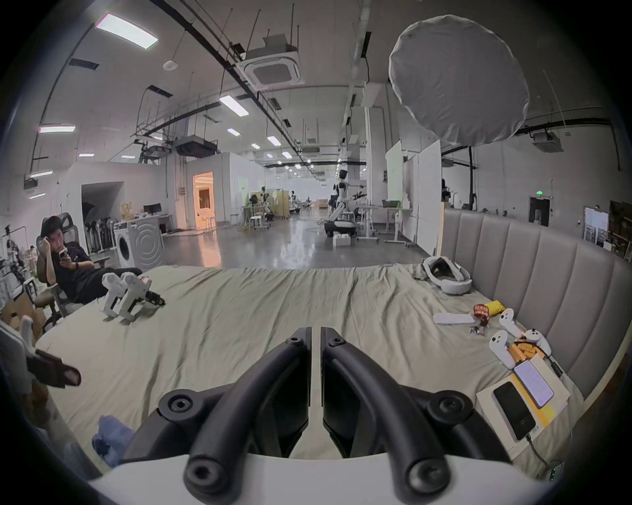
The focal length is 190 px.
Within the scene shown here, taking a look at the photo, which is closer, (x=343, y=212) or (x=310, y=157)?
(x=343, y=212)

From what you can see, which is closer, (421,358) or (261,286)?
(421,358)

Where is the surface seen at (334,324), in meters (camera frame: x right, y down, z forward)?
(0.059, 0.222, 0.557)

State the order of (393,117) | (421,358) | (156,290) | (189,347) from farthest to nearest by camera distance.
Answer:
(393,117)
(156,290)
(189,347)
(421,358)

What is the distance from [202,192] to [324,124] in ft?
18.384

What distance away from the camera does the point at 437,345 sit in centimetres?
40.9

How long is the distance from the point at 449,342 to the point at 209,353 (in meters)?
0.672

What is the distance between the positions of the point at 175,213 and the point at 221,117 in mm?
3940

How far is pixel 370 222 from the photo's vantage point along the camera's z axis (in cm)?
433.2

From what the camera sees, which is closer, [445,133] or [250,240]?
[445,133]

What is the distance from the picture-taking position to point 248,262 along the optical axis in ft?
9.648

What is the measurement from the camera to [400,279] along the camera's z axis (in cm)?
84.4

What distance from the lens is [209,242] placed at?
4.426 metres

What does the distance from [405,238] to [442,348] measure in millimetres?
3953

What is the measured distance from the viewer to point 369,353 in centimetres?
42.4

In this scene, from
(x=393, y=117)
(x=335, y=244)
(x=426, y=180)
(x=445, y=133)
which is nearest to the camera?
(x=445, y=133)

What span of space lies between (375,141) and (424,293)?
584.7 cm

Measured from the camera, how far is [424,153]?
248.6 cm

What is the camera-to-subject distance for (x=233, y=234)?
5.198 m

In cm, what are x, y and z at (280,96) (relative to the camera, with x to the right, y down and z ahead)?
(-121.9, -534.6, 483.9)

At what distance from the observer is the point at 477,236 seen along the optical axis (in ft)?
2.108

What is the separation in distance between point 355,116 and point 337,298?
7.023 m

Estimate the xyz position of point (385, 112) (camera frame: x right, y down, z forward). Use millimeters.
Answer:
(2263, -4573, 4686)
